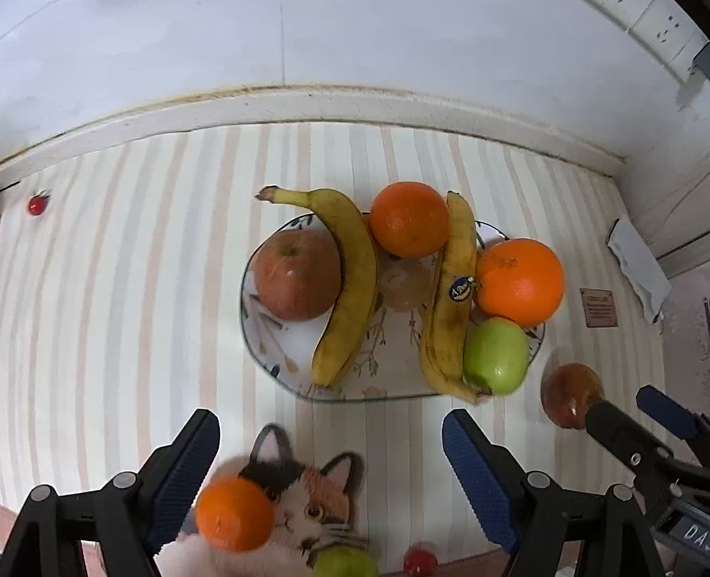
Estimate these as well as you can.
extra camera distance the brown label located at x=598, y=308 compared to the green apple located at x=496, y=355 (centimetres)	11.8
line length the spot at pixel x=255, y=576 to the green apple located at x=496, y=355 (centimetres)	27.7
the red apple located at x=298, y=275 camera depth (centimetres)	21.4
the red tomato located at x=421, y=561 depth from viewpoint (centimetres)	20.5
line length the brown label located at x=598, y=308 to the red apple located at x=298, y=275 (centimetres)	37.2
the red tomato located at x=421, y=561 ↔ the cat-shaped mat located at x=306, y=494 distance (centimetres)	12.1
